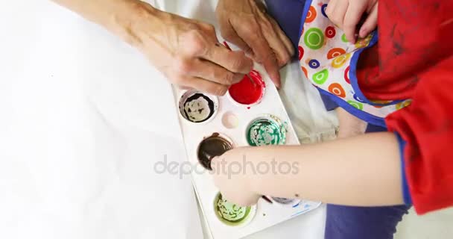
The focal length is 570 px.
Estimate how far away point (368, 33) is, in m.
0.67
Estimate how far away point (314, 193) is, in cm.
57.1
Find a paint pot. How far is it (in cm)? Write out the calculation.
Position in the image: (232, 212)
Endpoints: (214, 205), (252, 219)
Size in the image = √((252 - 214)² + (219 - 205)²) = 40 px
Real size ≈ 5.3 cm
Depth = focal length × real size / size in the image = 570 × 5.3 / 40 = 75.5 cm
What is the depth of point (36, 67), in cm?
76.5
